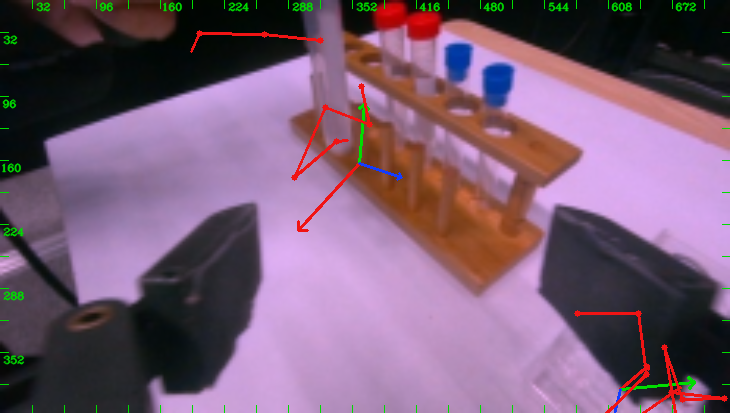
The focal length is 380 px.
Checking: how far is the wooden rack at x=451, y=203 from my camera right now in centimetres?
23.4

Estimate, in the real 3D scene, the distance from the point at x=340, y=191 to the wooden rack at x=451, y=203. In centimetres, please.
11.0

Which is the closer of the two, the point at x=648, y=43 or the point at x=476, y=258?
point at x=476, y=258

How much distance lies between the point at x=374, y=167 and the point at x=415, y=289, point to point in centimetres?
11.1

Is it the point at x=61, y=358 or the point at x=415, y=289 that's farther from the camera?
point at x=415, y=289

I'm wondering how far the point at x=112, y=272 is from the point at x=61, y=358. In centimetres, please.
25.4

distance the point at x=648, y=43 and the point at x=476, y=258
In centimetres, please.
169.8

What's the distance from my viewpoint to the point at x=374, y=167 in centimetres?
31.0

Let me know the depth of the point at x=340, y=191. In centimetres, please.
31.4

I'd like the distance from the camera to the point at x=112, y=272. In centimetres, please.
26.5

